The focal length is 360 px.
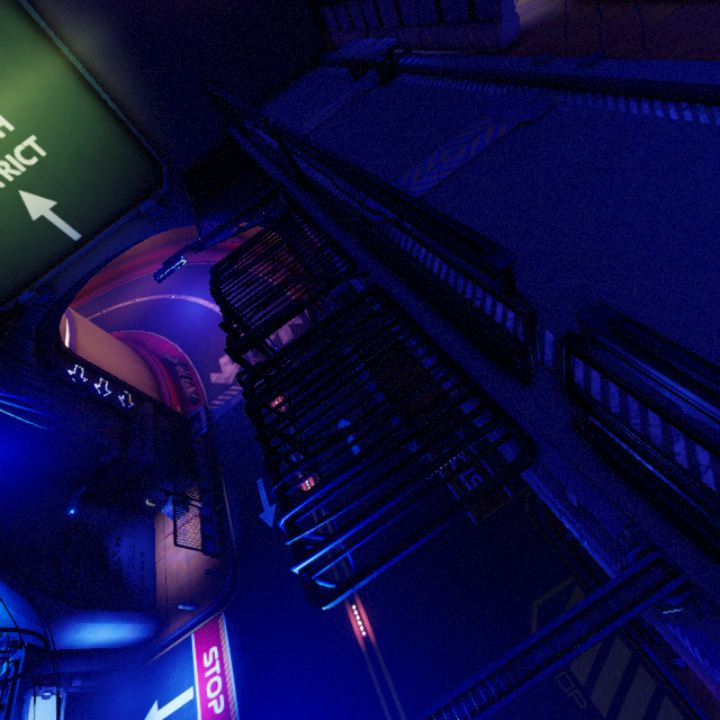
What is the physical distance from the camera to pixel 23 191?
1044 centimetres

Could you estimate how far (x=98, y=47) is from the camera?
32.2ft

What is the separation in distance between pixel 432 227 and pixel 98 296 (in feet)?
192

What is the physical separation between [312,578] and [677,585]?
243 cm

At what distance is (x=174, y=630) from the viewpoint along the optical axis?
16.9 meters

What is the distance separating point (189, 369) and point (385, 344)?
28.4 metres

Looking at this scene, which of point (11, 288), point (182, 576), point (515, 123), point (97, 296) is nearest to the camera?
point (515, 123)

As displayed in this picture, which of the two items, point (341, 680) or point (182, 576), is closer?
point (341, 680)

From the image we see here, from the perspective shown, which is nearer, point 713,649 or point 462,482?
point 713,649

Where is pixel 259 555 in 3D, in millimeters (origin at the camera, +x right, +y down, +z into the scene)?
(-4864, 9429, 17391)

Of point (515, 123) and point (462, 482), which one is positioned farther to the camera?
point (462, 482)

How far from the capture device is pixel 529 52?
18.9ft

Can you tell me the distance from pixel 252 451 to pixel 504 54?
20467mm

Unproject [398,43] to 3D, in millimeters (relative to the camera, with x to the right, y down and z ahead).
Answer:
(921, -7512, 8539)

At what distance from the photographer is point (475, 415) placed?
3.09 meters

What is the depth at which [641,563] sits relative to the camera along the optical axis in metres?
1.93

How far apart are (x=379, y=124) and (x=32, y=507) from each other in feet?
67.4

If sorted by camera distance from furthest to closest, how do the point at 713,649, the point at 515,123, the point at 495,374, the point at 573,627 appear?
the point at 515,123, the point at 713,649, the point at 495,374, the point at 573,627

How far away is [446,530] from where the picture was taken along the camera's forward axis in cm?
1453

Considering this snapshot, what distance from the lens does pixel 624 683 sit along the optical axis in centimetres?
1034

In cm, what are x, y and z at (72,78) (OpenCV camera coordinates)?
(-759, -744, 951)

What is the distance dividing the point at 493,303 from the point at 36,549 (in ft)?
67.5

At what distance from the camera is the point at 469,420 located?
3094 millimetres
